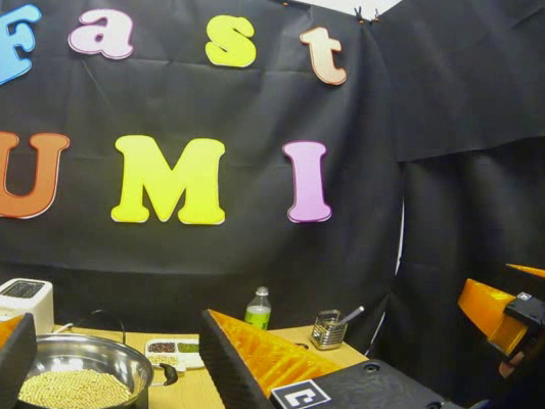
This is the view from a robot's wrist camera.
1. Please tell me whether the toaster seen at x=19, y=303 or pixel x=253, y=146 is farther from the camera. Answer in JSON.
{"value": "pixel x=253, y=146"}
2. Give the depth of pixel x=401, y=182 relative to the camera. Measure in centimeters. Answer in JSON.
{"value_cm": 122.6}
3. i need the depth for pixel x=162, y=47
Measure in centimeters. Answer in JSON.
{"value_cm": 92.8}
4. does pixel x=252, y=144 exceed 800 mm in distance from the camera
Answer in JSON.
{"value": true}
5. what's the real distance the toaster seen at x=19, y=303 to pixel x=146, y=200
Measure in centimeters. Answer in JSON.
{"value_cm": 50.7}
